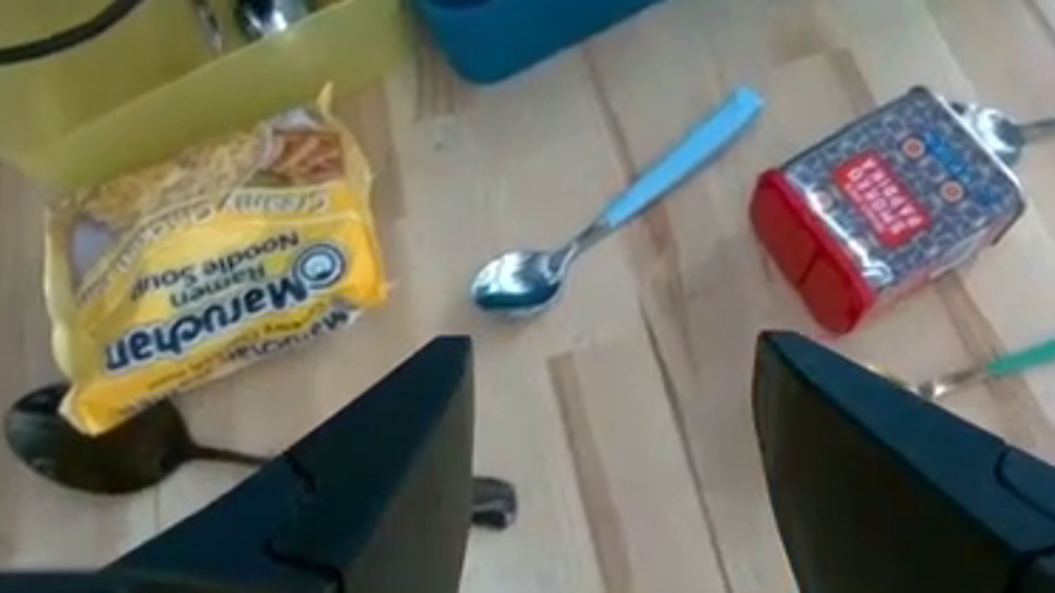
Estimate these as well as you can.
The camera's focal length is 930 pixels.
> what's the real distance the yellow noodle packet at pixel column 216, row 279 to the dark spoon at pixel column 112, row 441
Approx. 0.075 m.
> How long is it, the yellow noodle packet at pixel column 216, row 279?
Approx. 0.131 m.
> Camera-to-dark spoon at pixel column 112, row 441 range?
Approx. 0.357 m.
